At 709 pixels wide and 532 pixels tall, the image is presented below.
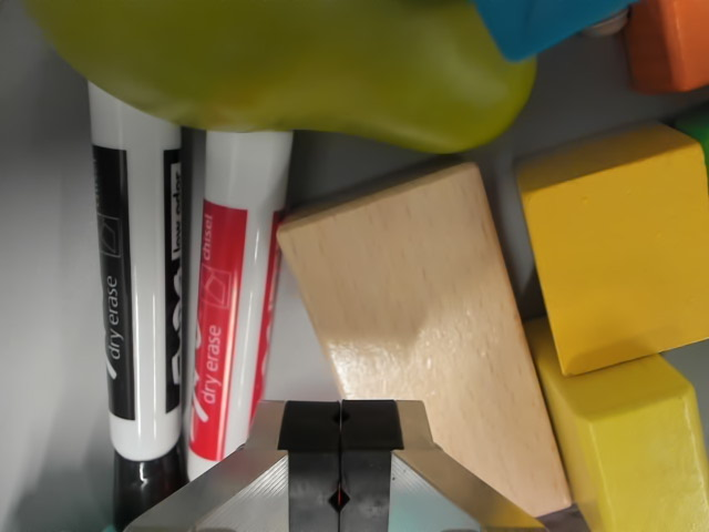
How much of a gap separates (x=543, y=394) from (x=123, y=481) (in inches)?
4.23

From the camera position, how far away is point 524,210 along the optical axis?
0.106 m

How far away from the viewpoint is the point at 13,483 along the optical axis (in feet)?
0.527

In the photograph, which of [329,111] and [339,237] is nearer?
[329,111]

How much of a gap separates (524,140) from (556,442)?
72mm

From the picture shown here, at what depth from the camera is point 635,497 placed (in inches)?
4.34

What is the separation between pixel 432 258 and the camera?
12.0 centimetres

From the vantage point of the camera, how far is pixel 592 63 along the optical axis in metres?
0.127

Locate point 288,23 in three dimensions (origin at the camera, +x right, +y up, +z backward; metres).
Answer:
(-0.010, 0.033, -0.077)

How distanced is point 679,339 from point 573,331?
0.070ft

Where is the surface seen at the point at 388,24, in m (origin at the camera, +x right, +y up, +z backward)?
(0.004, 0.037, -0.085)

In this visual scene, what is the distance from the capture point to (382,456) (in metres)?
0.095

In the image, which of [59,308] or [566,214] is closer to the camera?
[566,214]

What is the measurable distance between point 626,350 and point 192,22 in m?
0.098

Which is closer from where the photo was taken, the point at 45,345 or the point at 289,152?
the point at 289,152

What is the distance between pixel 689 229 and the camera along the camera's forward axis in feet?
0.347

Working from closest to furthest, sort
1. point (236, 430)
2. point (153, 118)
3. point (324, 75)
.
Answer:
point (324, 75) < point (153, 118) < point (236, 430)

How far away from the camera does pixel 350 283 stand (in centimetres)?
12.3

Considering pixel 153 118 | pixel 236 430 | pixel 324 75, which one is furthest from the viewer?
pixel 236 430

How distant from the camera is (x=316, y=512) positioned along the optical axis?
0.098 meters

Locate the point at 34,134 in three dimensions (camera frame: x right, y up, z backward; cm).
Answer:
(-7.5, 3.1, -13.0)

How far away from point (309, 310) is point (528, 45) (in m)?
0.073

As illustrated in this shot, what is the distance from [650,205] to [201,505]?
9.1cm
